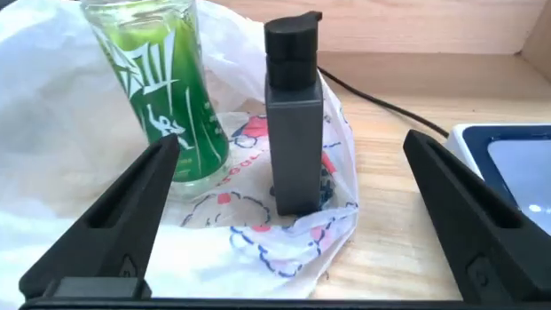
Query: Is the dark bottle seen at [295, 128] nearer the camera than pixel [272, 8], or is it the reverse?
[A] pixel [272, 8]
[B] the dark bottle seen at [295, 128]
Result: B
Query: Depth comparison between pixel [521, 121] and pixel [351, 85]: which is farther?
[A] pixel [351, 85]
[B] pixel [521, 121]
Result: A
Query: Need depth of the bag seen at [43, 171] from the camera.
[A] 80.6 cm
[B] 41.8 cm
[C] 21.7 cm
[D] 155.5 cm
Result: C
Query: Okay, pixel [211, 56] versus pixel [28, 87]: which one's closer to the camera?
[A] pixel [211, 56]
[B] pixel [28, 87]
Result: B
